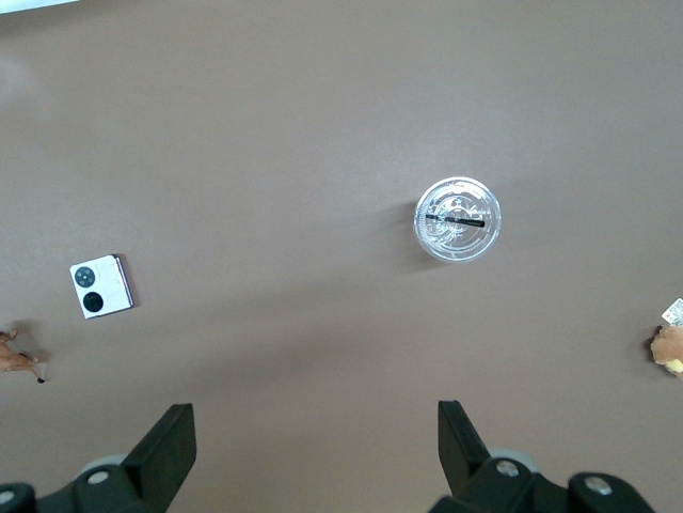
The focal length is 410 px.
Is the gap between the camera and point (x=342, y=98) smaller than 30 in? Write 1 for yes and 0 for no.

1

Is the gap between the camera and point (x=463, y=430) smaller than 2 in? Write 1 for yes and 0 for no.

0

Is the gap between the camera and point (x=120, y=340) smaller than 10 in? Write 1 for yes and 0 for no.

0

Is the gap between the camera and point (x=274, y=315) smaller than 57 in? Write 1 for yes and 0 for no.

1

